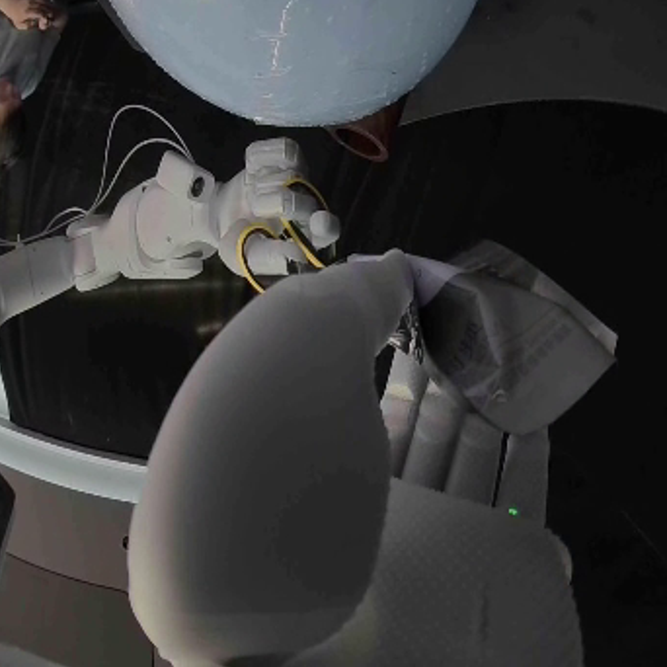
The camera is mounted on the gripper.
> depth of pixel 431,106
Approx. 34.0 centimetres.
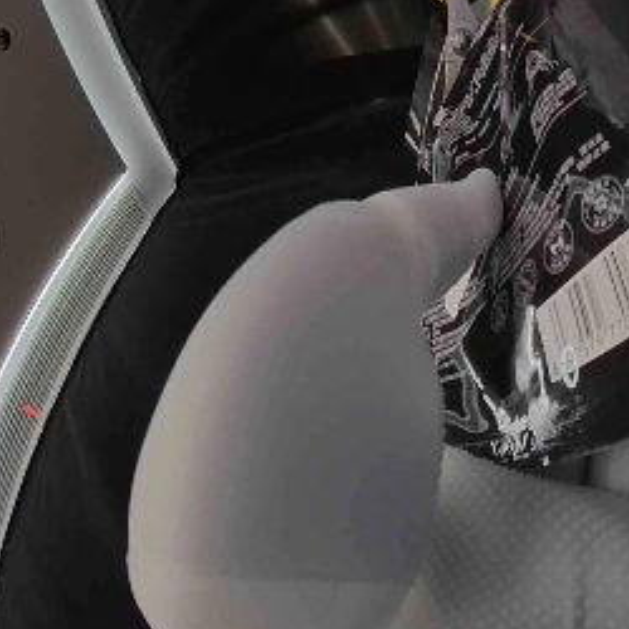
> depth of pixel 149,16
Approx. 93.6 centimetres.
